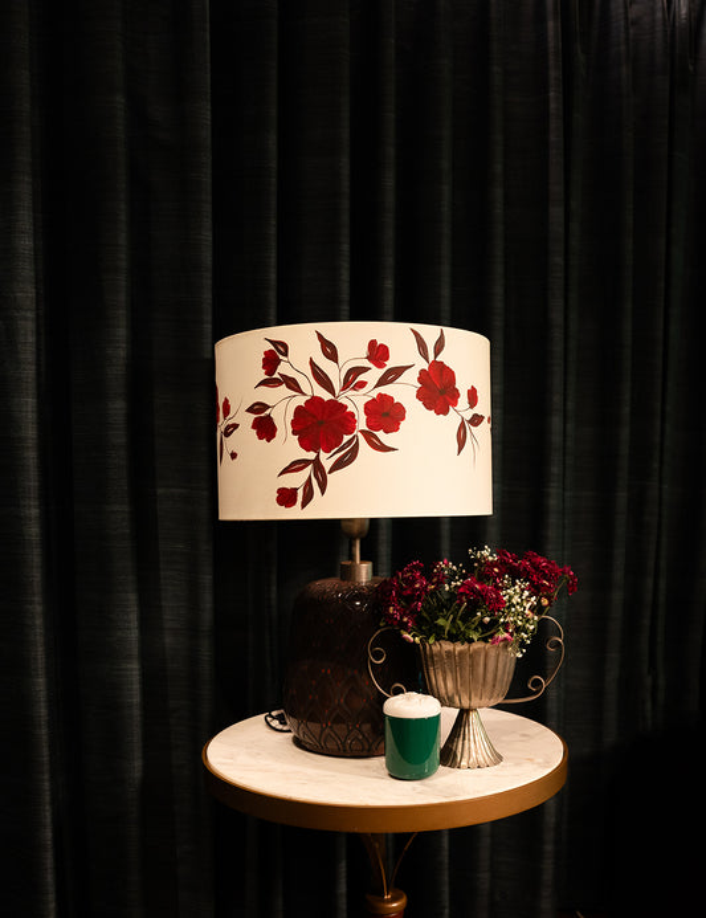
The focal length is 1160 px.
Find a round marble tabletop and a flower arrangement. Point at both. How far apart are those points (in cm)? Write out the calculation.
Round marble tabletop: at (372, 791), depth ≈ 144.2 cm
Flower arrangement: at (476, 599), depth ≈ 149.5 cm
Offset in the image plane ≈ 26.9 cm
Depth offset = 149.5 − 144.2 = 5.3 cm
Total distance = √(offset in the image plane² + depth offset²) = √(26.9² + 5.3²) = 27.4 cm
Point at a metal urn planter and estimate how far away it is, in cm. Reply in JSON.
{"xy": [472, 689], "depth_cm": 150.4}
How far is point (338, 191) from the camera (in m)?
1.839
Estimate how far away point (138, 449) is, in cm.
180.9
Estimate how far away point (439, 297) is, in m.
1.914
